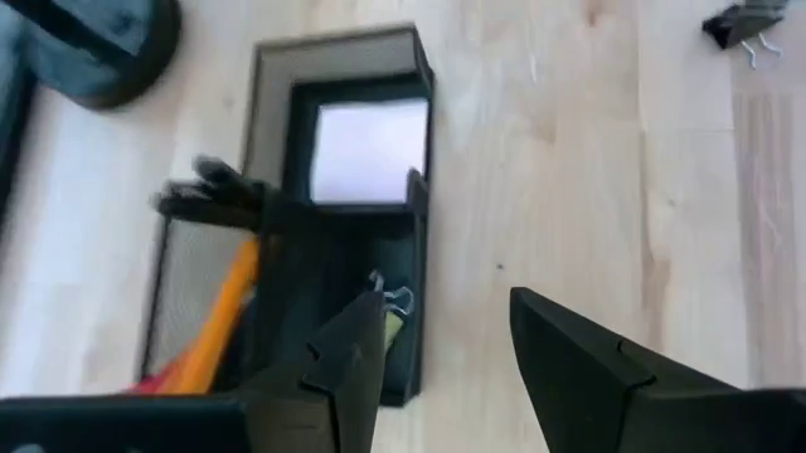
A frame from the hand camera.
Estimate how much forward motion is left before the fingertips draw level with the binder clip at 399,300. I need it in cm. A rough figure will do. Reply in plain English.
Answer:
Approximately 12 cm.
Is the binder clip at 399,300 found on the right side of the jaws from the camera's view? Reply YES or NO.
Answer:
NO
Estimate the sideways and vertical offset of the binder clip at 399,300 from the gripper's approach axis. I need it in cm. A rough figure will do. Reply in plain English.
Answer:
Move 1 cm left and 7 cm down.
